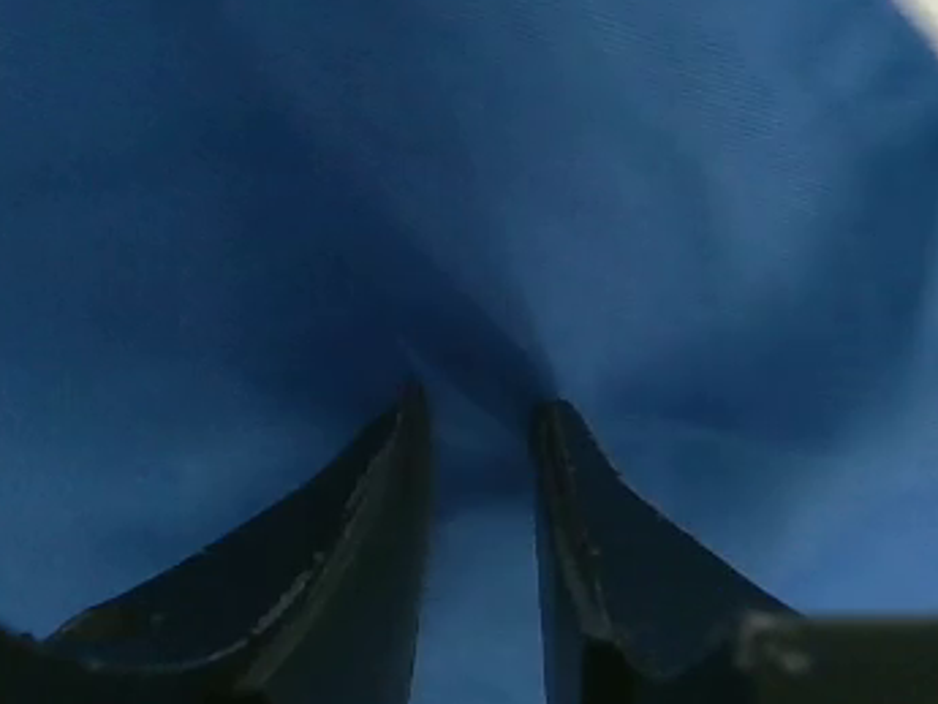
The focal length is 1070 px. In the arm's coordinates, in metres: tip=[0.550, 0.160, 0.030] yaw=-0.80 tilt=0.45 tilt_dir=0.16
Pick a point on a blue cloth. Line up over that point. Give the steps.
Blue cloth: pixel (205, 36)
Going straight down, the gripper lands at: (479, 400)
Offset right in the image ≈ -0.031 m
Offset up in the image ≈ 0.055 m
Image right, in the arm's axes = (cos(yaw), sin(yaw)) = (cos(-0.80), sin(-0.80)) = (0.697, -0.717)
Image up, in the arm's axes = (-sin(yaw), cos(yaw)) = (0.717, 0.697)
Move = offset right × image right + offset up × image up = -0.031 × (0.697, -0.717) + 0.055 × (0.717, 0.697) = (0.018, 0.061) m
Goal = tip + move = (0.550, 0.160) + (0.018, 0.061) = (0.568, 0.221) m
Distance to move = √(0.018² + 0.061²) = 0.064 m
Already lined up (within 0.02 m)? 0.064 ≥ 0.02, so no
